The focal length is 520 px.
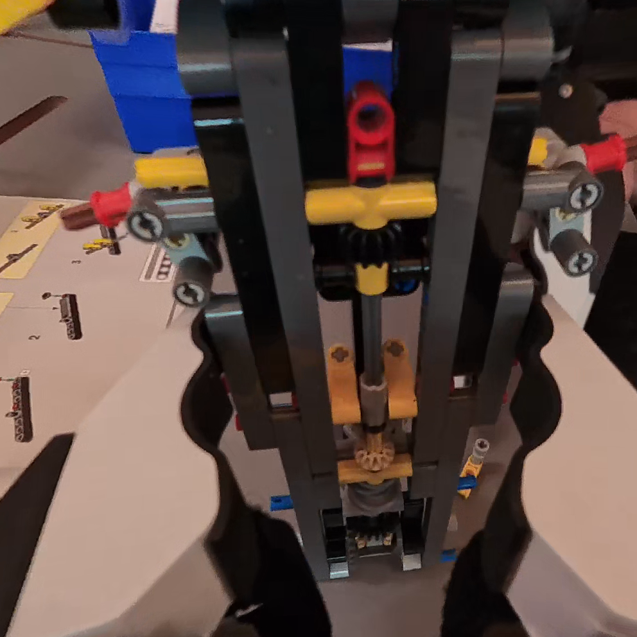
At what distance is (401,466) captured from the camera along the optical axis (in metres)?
0.147

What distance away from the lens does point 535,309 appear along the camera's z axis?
11.4cm

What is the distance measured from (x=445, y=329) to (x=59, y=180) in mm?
441

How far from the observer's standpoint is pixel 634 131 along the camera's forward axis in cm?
30.7

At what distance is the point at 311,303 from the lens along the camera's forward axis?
10.7 cm

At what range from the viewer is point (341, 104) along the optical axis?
8.3 centimetres

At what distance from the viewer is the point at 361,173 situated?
89mm

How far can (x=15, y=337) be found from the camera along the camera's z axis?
32.4 centimetres

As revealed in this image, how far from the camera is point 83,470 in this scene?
8.5cm

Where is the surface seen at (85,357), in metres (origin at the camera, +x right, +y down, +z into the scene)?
(-0.130, 0.024, 0.313)

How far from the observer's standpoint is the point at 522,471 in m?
0.077

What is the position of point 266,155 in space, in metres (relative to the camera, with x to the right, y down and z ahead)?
(-0.008, -0.026, 0.087)

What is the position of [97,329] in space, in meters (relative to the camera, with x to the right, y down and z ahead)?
(-0.130, 0.009, 0.330)
